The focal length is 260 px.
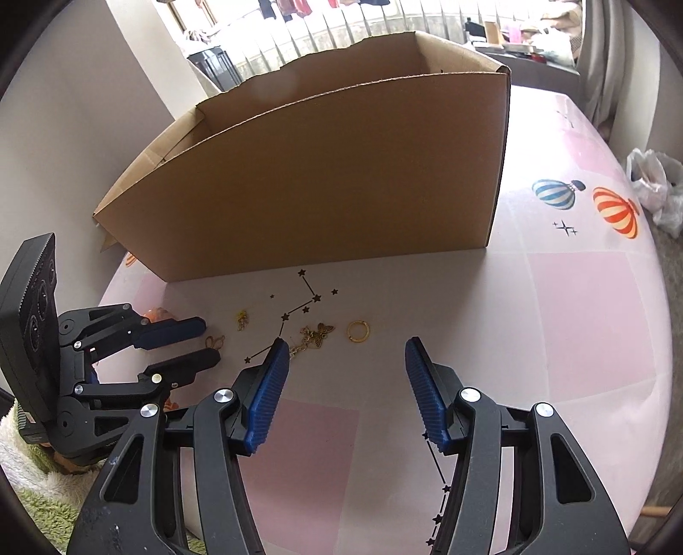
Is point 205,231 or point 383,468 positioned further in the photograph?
point 205,231

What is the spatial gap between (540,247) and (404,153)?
115 mm

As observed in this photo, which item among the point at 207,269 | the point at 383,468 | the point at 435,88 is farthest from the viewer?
the point at 207,269

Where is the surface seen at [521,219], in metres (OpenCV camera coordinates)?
(0.126, -0.042, 0.152)

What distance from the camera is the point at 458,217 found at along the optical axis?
130 millimetres

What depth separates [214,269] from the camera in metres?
0.203

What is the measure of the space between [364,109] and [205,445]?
12.2 centimetres

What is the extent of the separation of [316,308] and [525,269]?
0.448ft

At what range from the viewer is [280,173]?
0.115 m

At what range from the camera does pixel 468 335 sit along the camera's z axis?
127mm

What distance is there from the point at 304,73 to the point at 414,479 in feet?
1.096

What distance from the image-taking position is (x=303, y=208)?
0.136 meters

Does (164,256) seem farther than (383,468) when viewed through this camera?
Yes

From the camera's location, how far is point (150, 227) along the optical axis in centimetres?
15.4

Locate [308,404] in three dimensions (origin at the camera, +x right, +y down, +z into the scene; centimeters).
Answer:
(-2.1, 7.2, 13.4)

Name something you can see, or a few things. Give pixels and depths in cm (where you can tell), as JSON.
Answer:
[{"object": "orange bead bracelet", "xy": [160, 315]}, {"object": "open cardboard box", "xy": [342, 170], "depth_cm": 11.2}, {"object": "ring", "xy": [357, 331]}]

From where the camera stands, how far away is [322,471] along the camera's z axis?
111 mm

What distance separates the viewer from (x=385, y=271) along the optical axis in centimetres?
16.5
